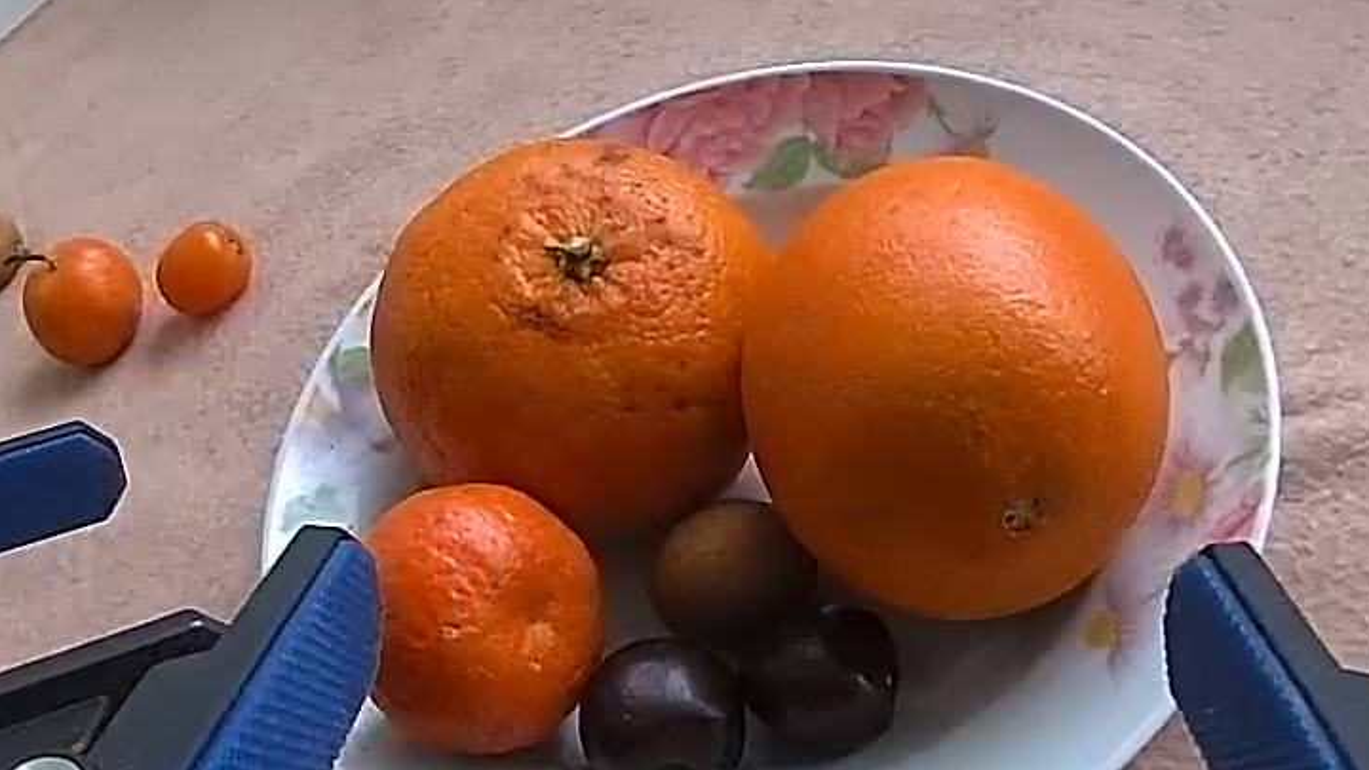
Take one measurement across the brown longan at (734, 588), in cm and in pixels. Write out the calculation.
Real size ≈ 2.2 cm
Edge pixels: (686, 517), (763, 630)
Apparent size = √((763 − 686)² + (630 − 517)²) = 137 px
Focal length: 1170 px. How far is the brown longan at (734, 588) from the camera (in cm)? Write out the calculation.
Depth = focal length × real size ÷ apparent size = 1170 × 2.2 ÷ 137 = 18.8 cm
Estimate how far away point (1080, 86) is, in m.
0.275
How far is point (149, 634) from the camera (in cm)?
11.8
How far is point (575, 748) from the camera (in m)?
0.173
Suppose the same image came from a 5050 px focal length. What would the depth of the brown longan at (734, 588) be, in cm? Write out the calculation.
Depth = focal length × real size ÷ apparent size = 5050 × 2.2 ÷ 137 = 81.1 cm
